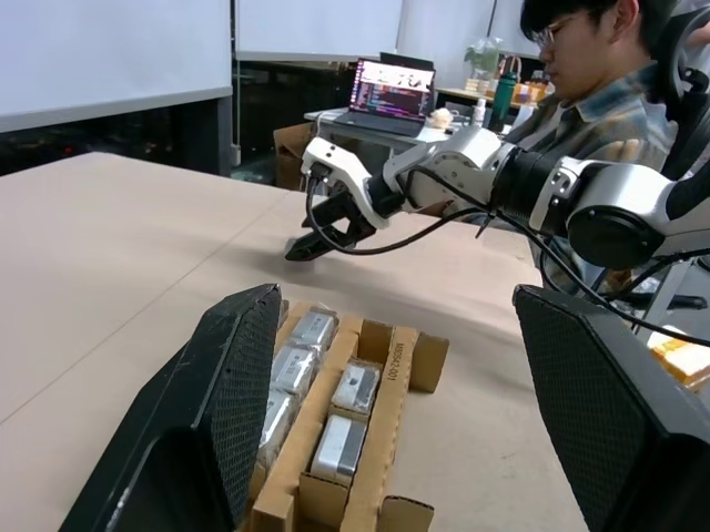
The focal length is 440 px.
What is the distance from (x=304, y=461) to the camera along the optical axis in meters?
0.224

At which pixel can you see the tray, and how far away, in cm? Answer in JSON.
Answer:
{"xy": [394, 367], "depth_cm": 29.9}

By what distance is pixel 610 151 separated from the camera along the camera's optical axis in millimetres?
694

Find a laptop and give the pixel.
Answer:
[392, 89]

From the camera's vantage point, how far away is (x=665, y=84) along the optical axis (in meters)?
0.729

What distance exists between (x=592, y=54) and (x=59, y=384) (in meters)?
0.885

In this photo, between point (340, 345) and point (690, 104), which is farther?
point (690, 104)

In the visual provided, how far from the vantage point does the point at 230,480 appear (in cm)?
6.8

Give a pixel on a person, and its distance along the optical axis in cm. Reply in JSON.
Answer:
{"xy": [587, 77], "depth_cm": 76.9}

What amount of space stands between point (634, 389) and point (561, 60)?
87.7 cm

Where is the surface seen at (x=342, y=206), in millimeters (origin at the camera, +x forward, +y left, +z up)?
(454, 13, 63)

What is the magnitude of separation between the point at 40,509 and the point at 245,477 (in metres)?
0.226

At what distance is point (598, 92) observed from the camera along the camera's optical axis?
74.8 centimetres

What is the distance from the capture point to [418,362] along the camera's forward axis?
337mm

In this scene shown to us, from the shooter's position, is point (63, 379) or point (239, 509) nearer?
point (239, 509)

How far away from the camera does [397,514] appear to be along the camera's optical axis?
21.5 centimetres

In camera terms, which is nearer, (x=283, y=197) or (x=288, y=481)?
(x=288, y=481)

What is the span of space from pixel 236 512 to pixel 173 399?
0.076 ft

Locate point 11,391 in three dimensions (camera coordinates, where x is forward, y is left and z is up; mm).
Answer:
(290, 231, -84)

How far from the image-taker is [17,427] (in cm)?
26.7
